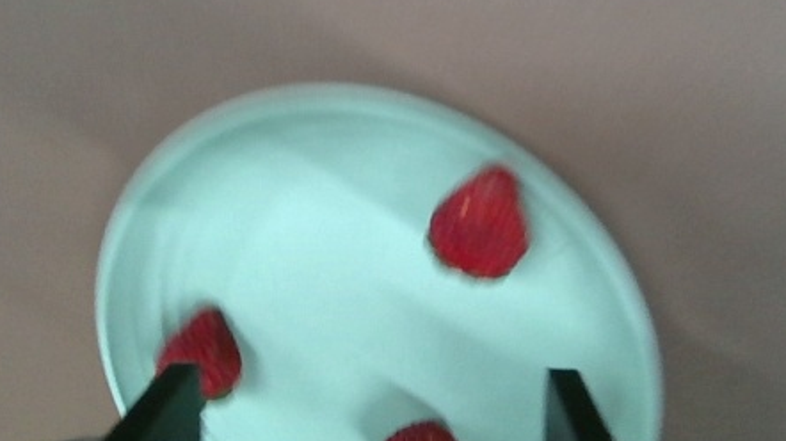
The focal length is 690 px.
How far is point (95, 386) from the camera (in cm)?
30.3
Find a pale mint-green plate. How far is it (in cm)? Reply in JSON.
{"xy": [281, 210], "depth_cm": 25.0}
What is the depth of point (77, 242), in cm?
28.4
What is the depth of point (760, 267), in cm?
22.2
